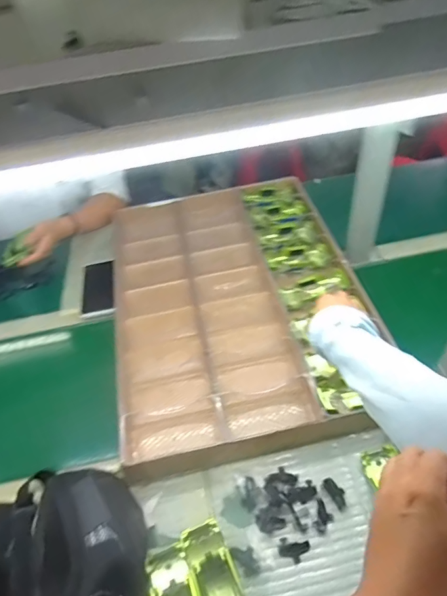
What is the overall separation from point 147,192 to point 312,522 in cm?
86.0

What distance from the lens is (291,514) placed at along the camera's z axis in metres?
0.600

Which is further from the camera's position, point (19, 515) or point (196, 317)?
point (196, 317)

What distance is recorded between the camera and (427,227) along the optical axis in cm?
145.4

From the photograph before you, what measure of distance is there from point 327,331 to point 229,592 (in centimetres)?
35.2

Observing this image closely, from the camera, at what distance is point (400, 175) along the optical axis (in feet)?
4.629

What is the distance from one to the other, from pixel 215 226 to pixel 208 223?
19mm

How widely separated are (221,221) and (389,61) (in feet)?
2.169

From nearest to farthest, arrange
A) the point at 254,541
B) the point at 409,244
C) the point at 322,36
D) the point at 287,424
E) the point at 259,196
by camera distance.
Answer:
the point at 322,36 → the point at 254,541 → the point at 287,424 → the point at 409,244 → the point at 259,196

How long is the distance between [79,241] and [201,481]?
2.159 feet

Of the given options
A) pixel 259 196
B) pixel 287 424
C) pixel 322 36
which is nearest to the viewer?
pixel 322 36

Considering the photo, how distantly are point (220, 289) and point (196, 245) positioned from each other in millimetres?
194

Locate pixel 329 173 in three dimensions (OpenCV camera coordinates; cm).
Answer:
(27.3, -32.0, 114.1)

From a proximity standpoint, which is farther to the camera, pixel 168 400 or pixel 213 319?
pixel 213 319

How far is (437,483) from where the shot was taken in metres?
0.278

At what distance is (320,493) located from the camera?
624 mm

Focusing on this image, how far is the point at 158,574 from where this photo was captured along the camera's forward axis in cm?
57.0

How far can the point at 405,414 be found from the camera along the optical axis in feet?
1.198

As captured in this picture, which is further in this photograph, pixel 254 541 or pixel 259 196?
pixel 259 196

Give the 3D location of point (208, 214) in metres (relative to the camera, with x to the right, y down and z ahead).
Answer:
(-0.037, -0.201, 1.062)

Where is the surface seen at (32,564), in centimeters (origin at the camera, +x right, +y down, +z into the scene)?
(-24.8, 34.7, 57.5)

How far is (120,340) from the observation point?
31.18 inches

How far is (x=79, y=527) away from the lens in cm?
56.7
